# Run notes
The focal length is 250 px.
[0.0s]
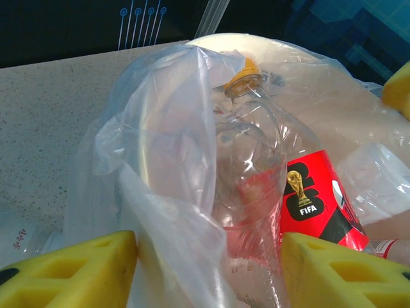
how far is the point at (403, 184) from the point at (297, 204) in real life 9.3 cm
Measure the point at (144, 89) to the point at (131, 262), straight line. 6.6 cm
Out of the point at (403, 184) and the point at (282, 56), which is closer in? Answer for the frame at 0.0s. The point at (403, 184)
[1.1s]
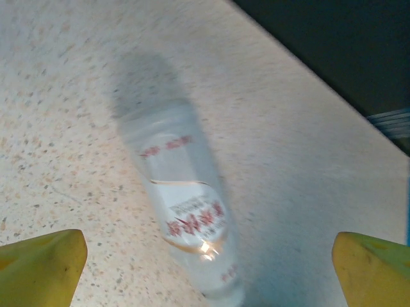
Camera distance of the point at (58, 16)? 21.2 cm
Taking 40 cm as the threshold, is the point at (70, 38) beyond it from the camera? No
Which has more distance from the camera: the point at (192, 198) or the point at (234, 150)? The point at (234, 150)
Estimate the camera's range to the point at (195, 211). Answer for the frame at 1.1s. 20.4 cm
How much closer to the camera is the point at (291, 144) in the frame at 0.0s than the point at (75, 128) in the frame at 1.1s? 4.2 cm
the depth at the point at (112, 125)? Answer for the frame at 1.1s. 23.1 cm
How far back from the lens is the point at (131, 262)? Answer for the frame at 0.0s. 8.9 cm
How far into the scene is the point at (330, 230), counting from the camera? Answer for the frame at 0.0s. 14.3 cm
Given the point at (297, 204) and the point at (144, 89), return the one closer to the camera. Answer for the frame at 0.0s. The point at (144, 89)
